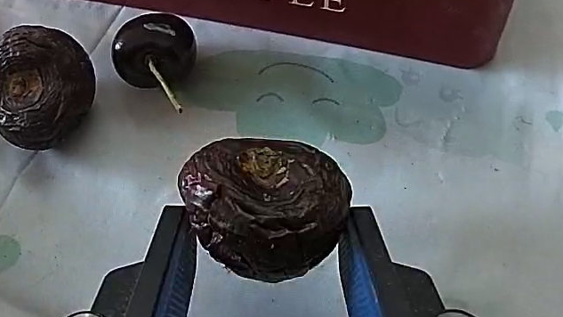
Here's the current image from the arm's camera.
Is the dark cherry thinner than 1 centimeter in width?
[A] No
[B] Yes
A
Assuming the camera doesn't move, which way should the dark cherry be pushed sideways so it sits in the horizontal centre of the image?
[A] left
[B] right
B
